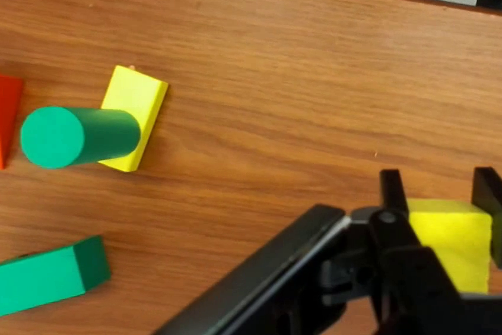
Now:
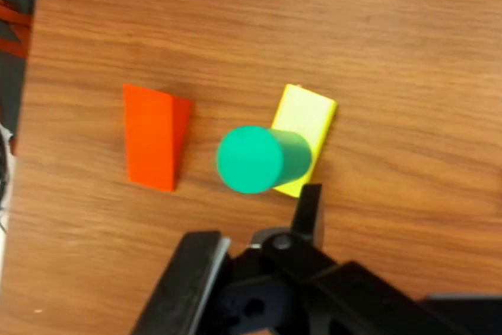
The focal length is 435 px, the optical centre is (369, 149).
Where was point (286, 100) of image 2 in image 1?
[116, 80]
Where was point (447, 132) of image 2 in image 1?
[271, 111]
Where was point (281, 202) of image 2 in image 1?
[117, 176]
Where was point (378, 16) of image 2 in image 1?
[206, 3]
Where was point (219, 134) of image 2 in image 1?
hidden
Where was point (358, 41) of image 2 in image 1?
[188, 26]
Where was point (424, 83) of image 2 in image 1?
[249, 66]
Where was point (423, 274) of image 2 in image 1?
[251, 238]
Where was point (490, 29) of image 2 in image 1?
[307, 19]
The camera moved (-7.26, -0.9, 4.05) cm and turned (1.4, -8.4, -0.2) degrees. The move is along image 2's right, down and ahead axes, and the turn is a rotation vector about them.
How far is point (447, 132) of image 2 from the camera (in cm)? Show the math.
In image 1: (271, 111)
Lens distortion: small
Without the rotation = (271, 111) rotated by (-1.4, 8.4, 0.2) degrees = (337, 122)
Disparity in x = 337 − 447 = -110 px
Pixels from centre = 337 − 369 = -32 px
Depth = (focal length × move right − pixels from centre × move ahead) ÷ disparity = (435 × (-7.26) − (-32) × 4.05) ÷ (-110) = (-3158.1 − (-129.6)) ÷ (-110) = -3028.5 ÷ (-110) = 27.5 cm
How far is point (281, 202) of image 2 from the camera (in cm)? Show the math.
In image 1: (117, 176)
Lens distortion: small
Without the rotation = (117, 176) rotated by (-1.4, 8.4, 0.2) degrees = (196, 184)
Disparity in x = 196 − 281 = -85 px
Pixels from centre = 196 − 369 = -173 px
Depth = (focal length × move right − pixels from centre × move ahead) ÷ disparity = (435 × (-7.26) − (-173) × 4.05) ÷ (-85) = (-3158.1 − (-700.65)) ÷ (-85) = -2457.45 ÷ (-85) = 28.9 cm
